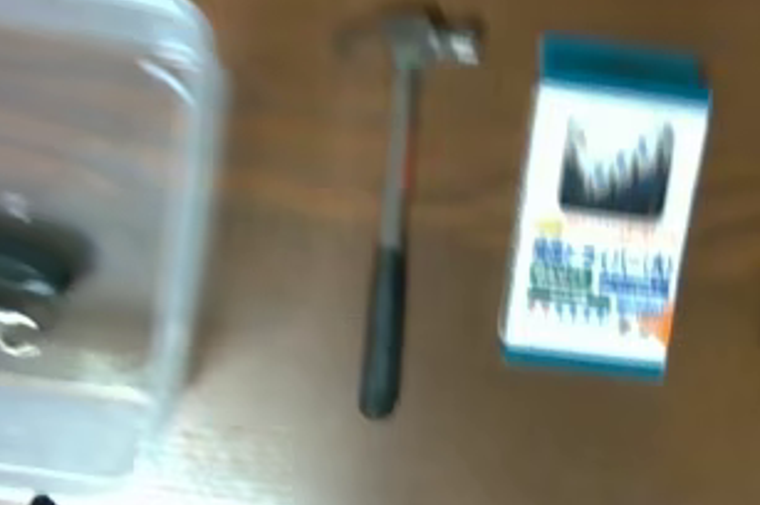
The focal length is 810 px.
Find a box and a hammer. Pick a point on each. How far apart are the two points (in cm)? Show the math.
Box: at (625, 95), depth ≈ 35.0 cm
Hammer: at (427, 40), depth ≈ 34.9 cm
Gap in the image plane ≈ 8.9 cm
Depth gap = 35.0 - 34.9 = 0.1 cm
Straight-line distance = sqrt(gap in the image plane^2 + depth gap^2) = sqrt(8.9^2 + 0.1^2) = 8.9 cm
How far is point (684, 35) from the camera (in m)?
0.37
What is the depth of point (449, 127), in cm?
36.8
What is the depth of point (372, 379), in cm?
37.4
